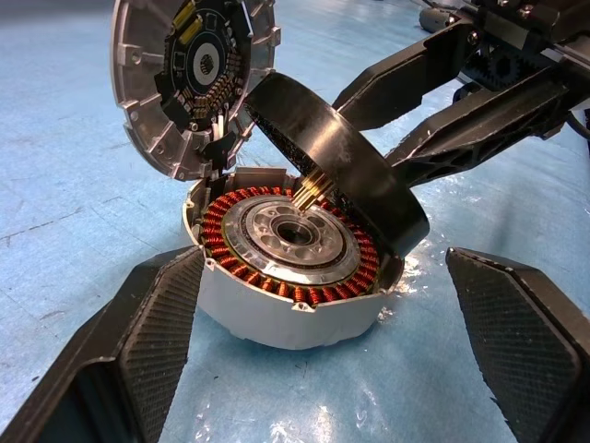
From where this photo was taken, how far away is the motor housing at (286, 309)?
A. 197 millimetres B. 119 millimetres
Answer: B
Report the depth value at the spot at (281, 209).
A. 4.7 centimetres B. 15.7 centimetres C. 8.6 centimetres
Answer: B
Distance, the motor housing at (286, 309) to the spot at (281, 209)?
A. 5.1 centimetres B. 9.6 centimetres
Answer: A
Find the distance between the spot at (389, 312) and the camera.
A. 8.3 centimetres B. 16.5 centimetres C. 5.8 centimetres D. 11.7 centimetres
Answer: B
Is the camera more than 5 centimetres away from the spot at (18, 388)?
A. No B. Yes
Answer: B
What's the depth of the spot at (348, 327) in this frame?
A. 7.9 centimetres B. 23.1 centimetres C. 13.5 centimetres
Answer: C
